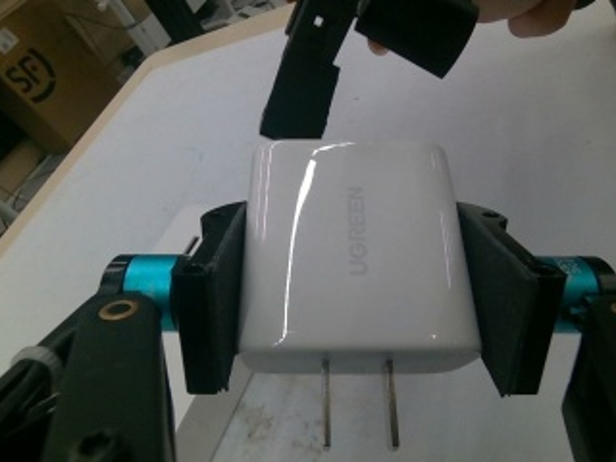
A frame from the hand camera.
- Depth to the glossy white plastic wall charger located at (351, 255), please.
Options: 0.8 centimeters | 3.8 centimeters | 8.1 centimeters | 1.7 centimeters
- 8.1 centimeters
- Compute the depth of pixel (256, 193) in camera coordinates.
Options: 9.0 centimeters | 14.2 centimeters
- 9.0 centimeters
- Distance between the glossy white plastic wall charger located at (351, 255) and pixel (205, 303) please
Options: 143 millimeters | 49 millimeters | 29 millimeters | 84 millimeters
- 29 millimeters
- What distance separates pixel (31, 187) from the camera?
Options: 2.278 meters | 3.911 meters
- 2.278 meters
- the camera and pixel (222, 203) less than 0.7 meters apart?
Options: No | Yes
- Yes
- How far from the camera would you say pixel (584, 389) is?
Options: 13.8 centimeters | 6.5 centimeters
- 6.5 centimeters
